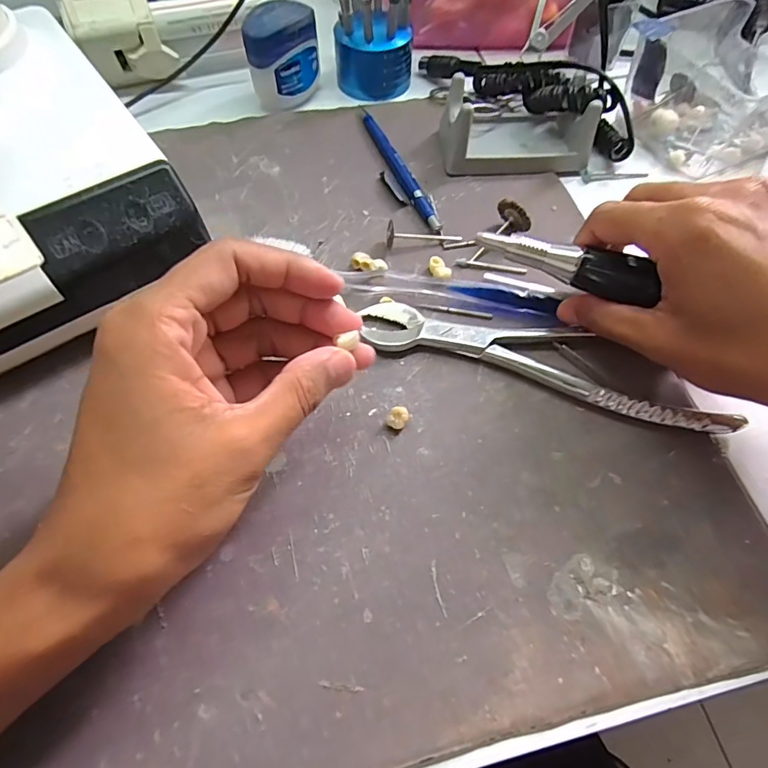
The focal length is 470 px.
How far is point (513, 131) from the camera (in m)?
0.301
